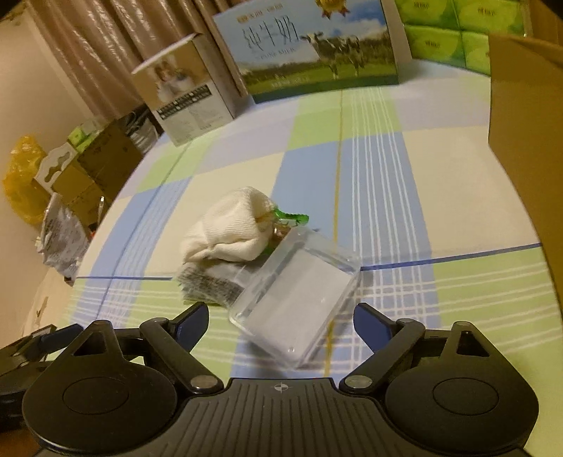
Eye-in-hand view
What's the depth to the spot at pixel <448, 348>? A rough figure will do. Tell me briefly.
Relative to the camera, the spot at pixel <448, 348> sits at a depth of 6 centimeters.
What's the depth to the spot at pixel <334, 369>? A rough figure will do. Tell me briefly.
Relative to the camera, the spot at pixel <334, 369> sits at a depth of 16 centimeters.
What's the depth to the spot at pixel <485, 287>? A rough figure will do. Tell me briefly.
Relative to the camera, the spot at pixel <485, 287> sits at a depth of 14 centimeters.
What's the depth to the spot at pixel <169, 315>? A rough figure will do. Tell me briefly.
Relative to the camera, the spot at pixel <169, 315> sits at a depth of 23 centimeters.
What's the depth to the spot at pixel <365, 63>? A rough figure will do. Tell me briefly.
Relative to the camera, the spot at pixel <365, 63> sits at a depth of 33 centimeters.
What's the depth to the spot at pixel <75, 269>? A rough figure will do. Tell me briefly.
Relative to the camera, the spot at pixel <75, 269> sits at a depth of 83 centimeters.
